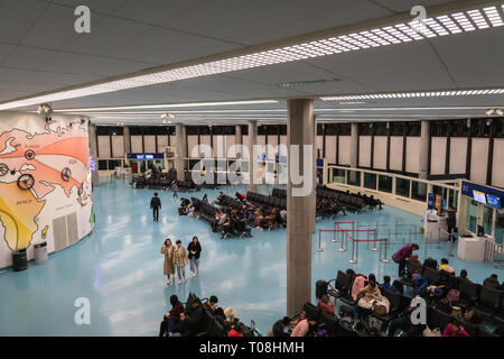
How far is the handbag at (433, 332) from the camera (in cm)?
646.9
